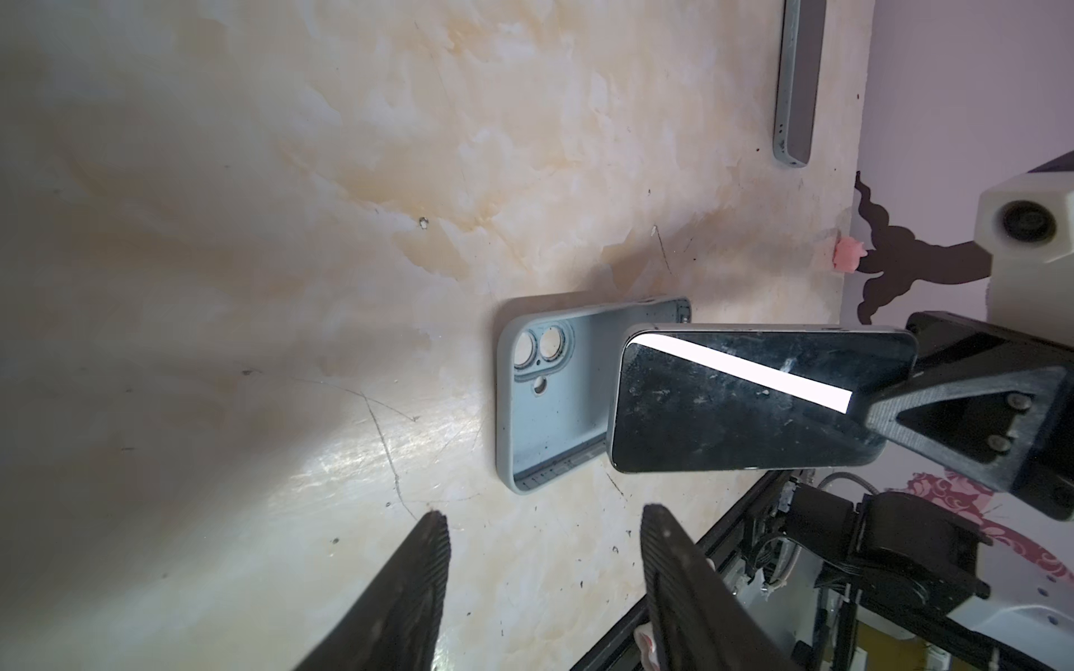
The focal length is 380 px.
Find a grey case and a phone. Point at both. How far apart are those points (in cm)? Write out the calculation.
Grey case: pixel (554, 413), depth ≈ 18.2 cm
Phone: pixel (729, 397), depth ≈ 17.4 cm
Offset across the image ≈ 8.1 cm
Depth offset = 18.2 - 17.4 = 0.8 cm
Straight-line distance = √(offset across the image² + depth offset²) = √(8.1² + 0.8²) = 8.1 cm
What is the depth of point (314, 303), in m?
0.111
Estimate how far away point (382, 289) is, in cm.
12.4
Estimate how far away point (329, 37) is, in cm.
10.6
